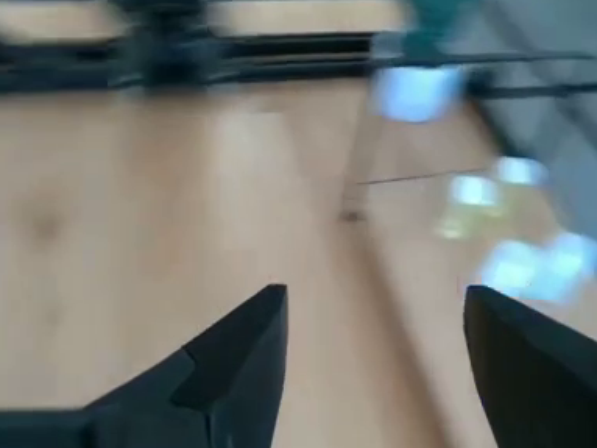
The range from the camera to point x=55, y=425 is 3.6 centimetres.
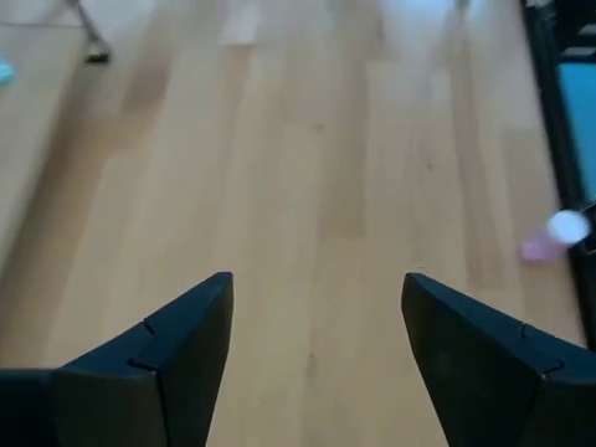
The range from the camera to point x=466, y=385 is 7.7 centimetres.
